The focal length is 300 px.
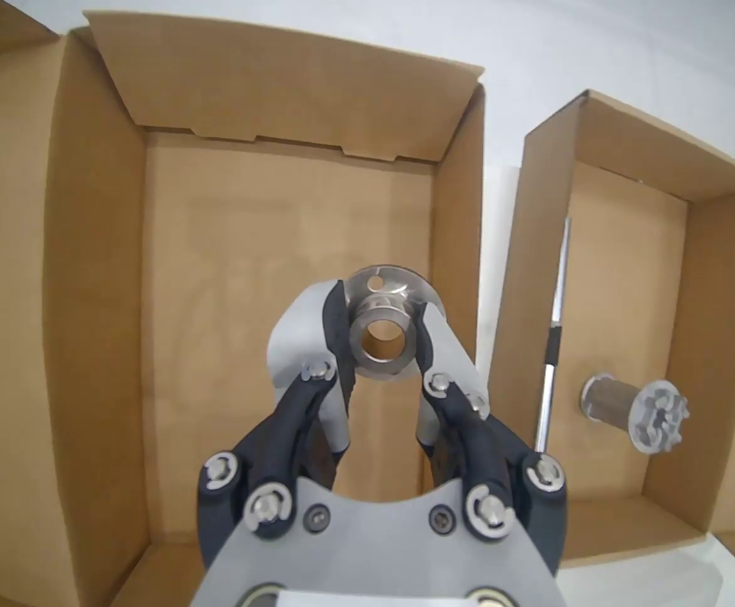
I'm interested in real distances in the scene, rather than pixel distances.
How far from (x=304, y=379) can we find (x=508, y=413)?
0.191m

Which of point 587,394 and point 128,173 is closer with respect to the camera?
point 128,173

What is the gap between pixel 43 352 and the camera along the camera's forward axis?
0.407 feet

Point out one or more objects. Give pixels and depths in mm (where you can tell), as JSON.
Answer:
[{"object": "steel bushing", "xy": [378, 337]}, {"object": "toothed hub", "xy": [636, 409], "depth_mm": 216}]

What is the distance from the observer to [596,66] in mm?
265

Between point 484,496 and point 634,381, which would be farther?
point 634,381

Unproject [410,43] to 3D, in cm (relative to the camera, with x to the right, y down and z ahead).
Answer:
(3.4, -20.3, 23.1)

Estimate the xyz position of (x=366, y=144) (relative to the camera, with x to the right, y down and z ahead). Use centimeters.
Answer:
(0.0, -11.2, 21.2)

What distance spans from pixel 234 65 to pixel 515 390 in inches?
10.77

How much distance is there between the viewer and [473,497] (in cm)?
6.0

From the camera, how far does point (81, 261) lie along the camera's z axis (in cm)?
14.3

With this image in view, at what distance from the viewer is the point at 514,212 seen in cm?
25.1

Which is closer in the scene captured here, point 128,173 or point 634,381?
point 128,173

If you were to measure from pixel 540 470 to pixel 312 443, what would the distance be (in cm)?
5.9

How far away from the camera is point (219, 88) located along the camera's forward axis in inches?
6.79

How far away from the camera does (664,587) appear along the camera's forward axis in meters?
0.306

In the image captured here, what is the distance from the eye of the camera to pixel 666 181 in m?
0.253

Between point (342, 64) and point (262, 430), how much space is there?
184 mm
